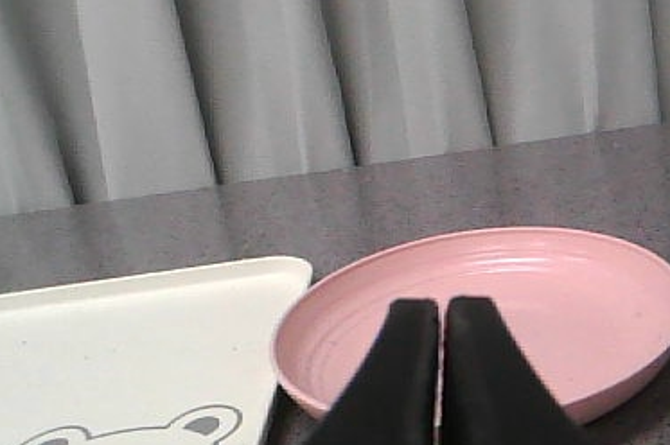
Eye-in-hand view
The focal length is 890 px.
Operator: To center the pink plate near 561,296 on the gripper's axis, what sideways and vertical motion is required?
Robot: right by 6.5 cm, down by 17.3 cm
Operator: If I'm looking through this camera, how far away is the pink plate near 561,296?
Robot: 46.7 cm
